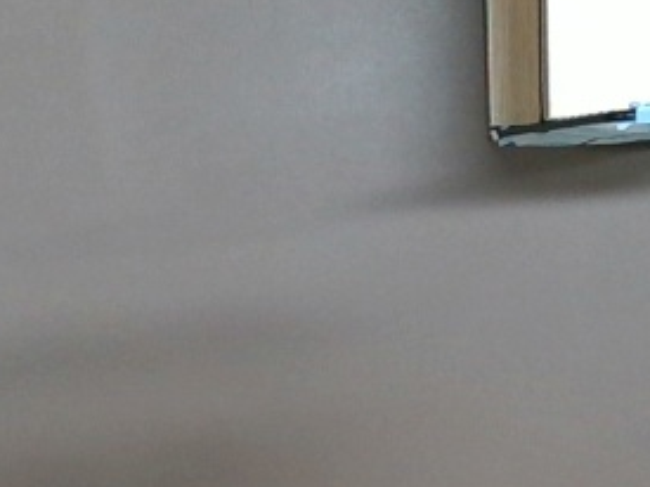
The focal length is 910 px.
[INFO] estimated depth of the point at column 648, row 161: 60.3 cm
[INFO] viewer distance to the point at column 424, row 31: 59.6 cm
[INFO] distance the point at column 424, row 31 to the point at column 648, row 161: 16.9 cm
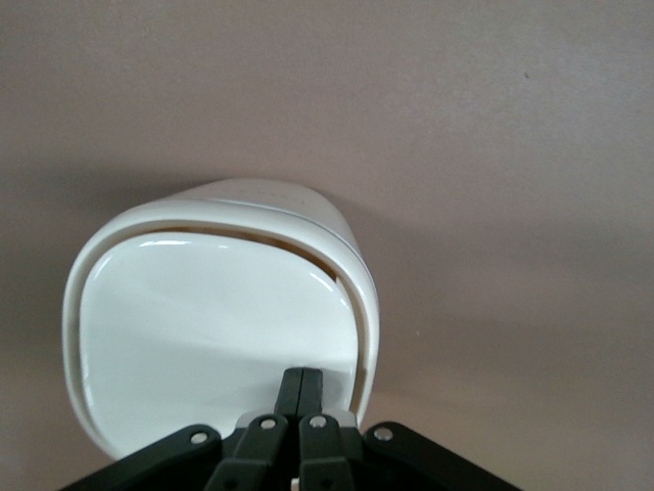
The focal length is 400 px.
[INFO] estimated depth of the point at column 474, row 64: 25.2 cm
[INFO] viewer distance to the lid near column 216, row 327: 15.0 cm
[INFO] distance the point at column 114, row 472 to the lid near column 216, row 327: 6.5 cm
